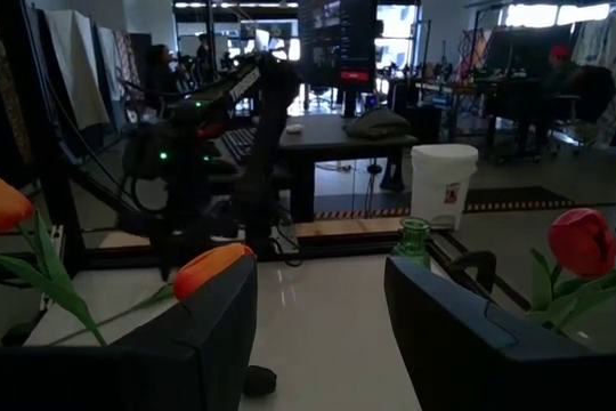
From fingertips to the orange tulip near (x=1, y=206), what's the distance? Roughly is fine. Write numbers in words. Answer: two hundred ninety-nine millimetres
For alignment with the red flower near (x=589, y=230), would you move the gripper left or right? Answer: right
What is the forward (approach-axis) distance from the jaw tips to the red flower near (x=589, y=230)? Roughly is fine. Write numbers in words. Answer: ninety-one millimetres
